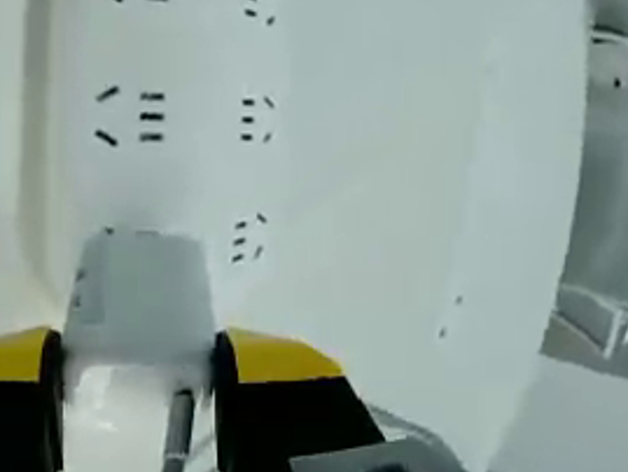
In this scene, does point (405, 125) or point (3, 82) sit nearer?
point (3, 82)

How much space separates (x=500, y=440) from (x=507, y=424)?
4.8 centimetres

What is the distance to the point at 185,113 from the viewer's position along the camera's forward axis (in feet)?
0.543

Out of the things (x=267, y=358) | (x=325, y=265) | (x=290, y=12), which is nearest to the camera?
(x=267, y=358)

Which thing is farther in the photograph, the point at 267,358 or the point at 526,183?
the point at 526,183

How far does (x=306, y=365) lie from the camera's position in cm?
10.3

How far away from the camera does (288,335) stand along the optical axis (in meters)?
0.281

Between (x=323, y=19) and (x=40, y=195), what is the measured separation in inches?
6.61

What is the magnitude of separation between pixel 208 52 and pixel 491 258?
447 millimetres

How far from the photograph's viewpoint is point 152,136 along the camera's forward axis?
0.159 meters

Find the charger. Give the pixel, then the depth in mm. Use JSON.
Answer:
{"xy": [136, 283], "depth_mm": 126}

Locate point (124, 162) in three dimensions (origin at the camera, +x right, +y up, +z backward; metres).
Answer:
(-0.063, 0.024, -0.156)

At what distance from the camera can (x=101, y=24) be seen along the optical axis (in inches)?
5.44

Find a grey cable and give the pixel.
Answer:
(178, 438)

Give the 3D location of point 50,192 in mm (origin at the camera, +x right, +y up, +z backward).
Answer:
(-93, 13, -157)

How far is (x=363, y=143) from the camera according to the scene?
0.289 m

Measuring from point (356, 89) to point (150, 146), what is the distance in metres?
0.149

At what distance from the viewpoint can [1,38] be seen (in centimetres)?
12.9

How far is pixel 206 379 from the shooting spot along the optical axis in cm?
11.1
